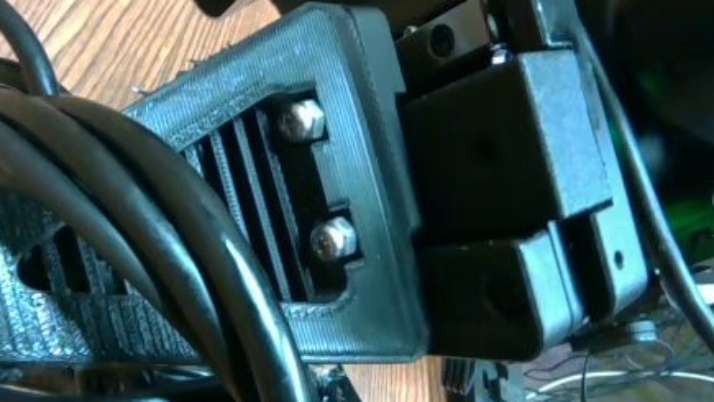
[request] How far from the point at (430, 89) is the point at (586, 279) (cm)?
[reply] 4.4 cm or so.
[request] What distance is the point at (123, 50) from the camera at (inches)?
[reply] 13.6 in.
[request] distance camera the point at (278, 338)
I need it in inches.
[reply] It's 2.5 in away.
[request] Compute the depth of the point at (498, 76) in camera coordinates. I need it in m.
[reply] The camera is 0.087 m from the point at (498, 76).
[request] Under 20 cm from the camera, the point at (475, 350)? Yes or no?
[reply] yes
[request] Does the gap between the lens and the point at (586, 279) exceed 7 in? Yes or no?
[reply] no
